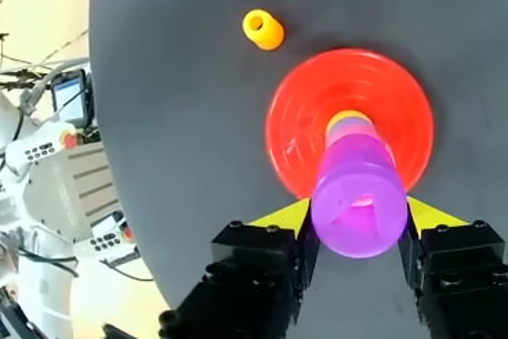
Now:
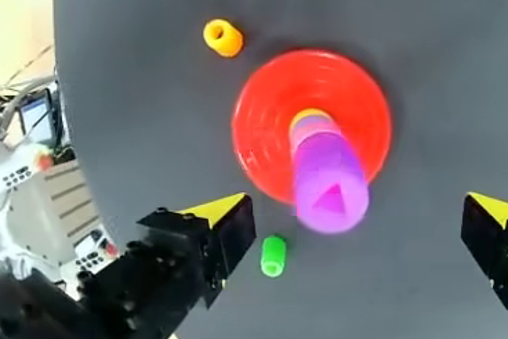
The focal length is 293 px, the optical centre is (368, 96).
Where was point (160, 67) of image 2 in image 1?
[195, 56]
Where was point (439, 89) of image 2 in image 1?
[486, 99]
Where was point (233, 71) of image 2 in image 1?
[272, 65]
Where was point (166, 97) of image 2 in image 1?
[199, 87]
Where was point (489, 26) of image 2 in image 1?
out of view
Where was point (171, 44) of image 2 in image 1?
[208, 34]
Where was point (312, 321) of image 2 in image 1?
[327, 329]
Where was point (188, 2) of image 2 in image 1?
out of view
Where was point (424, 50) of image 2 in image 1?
[472, 57]
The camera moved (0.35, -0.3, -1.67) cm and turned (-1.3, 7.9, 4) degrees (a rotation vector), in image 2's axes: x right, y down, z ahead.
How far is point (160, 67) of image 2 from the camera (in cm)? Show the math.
Match in image 1: (195, 56)
Lens distortion: too large to triangulate
Depth by eye ≈ 27.6 cm
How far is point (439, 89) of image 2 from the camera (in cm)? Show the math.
Match in image 1: (486, 99)
Lens distortion: too large to triangulate
Depth by eye ≈ 35.3 cm
